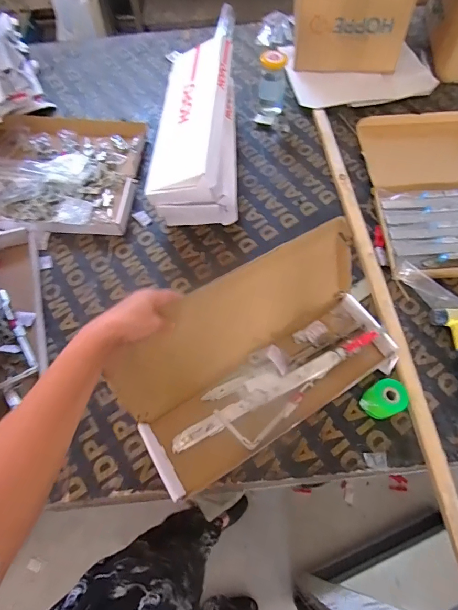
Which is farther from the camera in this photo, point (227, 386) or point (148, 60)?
point (148, 60)

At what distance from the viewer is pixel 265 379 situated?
0.616m

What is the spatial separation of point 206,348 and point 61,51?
1050mm

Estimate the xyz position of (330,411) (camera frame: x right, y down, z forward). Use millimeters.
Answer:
(166, 174, 614)

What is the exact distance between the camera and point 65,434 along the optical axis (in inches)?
15.12

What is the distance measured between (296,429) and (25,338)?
0.497 metres

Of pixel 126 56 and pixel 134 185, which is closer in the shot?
pixel 134 185

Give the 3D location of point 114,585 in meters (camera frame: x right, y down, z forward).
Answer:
(-0.152, 0.373, 0.499)

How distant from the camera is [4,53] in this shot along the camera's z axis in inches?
33.30

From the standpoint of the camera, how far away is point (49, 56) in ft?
3.538

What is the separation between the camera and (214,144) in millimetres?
699

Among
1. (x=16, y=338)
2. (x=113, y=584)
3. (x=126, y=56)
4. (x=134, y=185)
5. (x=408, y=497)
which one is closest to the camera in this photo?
(x=113, y=584)

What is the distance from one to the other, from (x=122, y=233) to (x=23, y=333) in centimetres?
27.6

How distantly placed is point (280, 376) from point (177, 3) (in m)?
2.232

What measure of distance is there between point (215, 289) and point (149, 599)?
1.345 feet

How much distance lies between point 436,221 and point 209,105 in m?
0.494

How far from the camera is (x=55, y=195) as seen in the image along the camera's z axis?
0.811m

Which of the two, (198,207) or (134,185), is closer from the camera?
(198,207)

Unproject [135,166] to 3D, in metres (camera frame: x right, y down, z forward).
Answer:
(-0.209, -0.313, 0.845)

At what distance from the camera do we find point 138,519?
4.237ft

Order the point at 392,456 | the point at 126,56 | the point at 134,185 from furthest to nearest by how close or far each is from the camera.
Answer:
1. the point at 126,56
2. the point at 134,185
3. the point at 392,456

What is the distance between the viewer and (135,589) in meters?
0.510

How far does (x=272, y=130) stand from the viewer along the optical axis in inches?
36.28
